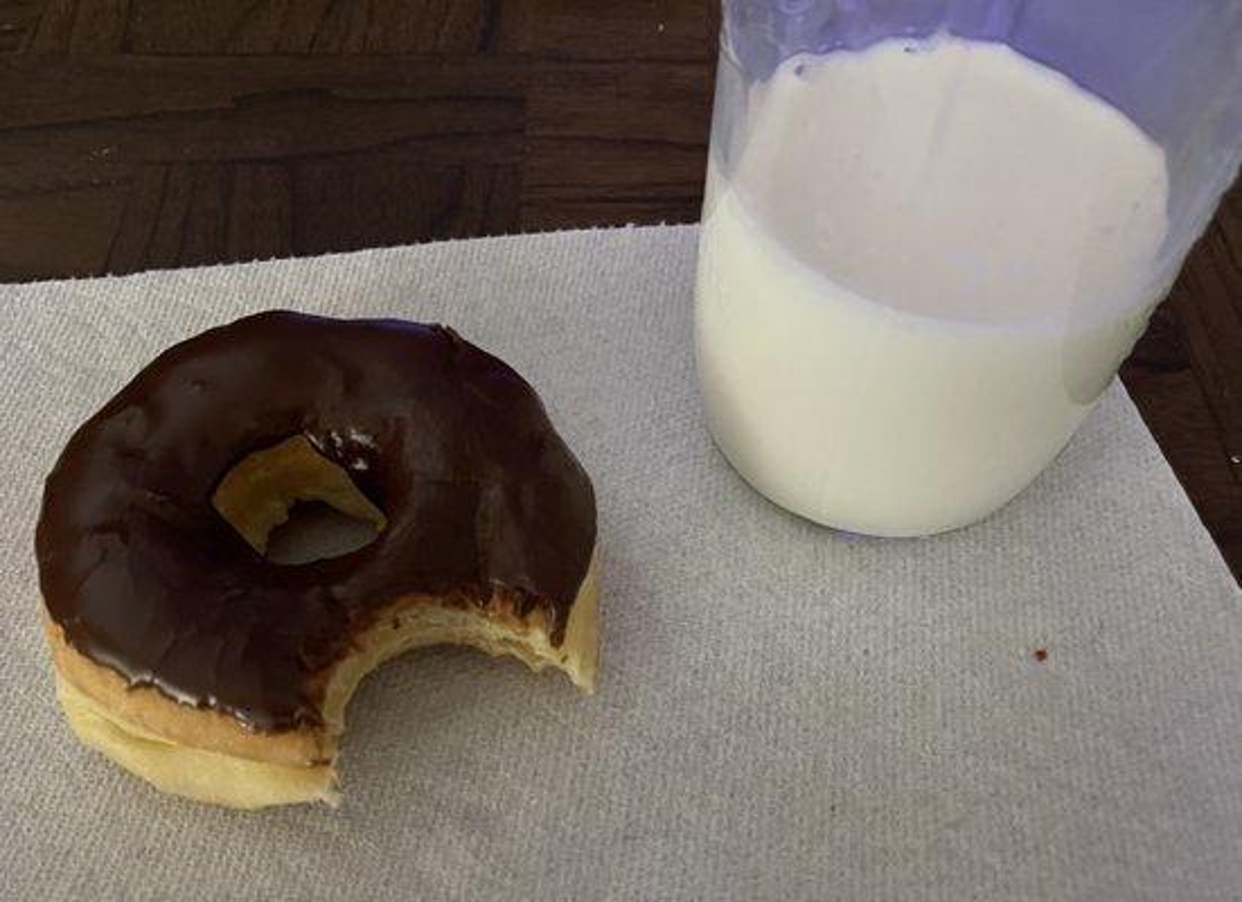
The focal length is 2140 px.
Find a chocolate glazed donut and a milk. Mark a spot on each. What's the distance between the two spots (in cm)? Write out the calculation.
Chocolate glazed donut: pixel (325, 618), depth ~ 33.1 cm
Milk: pixel (918, 278), depth ~ 33.4 cm
Gap in the image plane ~ 10.6 cm
Depth gap = 33.4 - 33.1 = 0.3 cm
Straight-line distance = sqrt(gap in the image plane**2 + depth gap**2) = sqrt(10.6**2 + 0.3**2) = 10.6 cm
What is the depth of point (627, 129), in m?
0.442
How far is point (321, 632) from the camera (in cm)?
32.9
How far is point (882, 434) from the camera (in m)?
0.353
